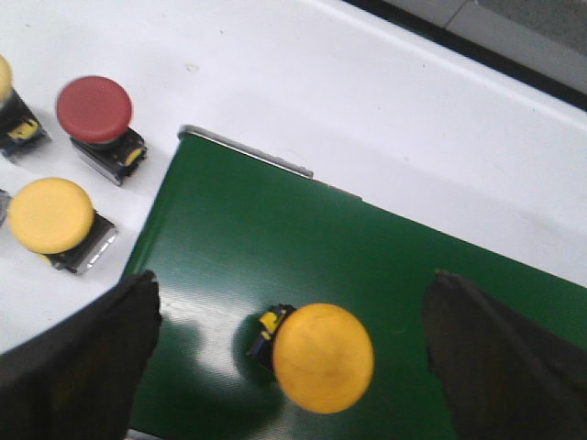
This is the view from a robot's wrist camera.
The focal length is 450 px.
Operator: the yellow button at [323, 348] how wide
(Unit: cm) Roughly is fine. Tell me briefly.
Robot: Measured across, the yellow button at [323, 348] comes to 4 centimetres.
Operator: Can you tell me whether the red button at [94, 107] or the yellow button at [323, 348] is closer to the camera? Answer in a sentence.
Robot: Of the yellow button at [323, 348] and the red button at [94, 107], the one nearer the lens is the yellow button.
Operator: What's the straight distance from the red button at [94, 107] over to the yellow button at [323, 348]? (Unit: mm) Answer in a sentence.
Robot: In the real scene, the red button at [94, 107] and the yellow button at [323, 348] are separated by 173 millimetres, point to point.
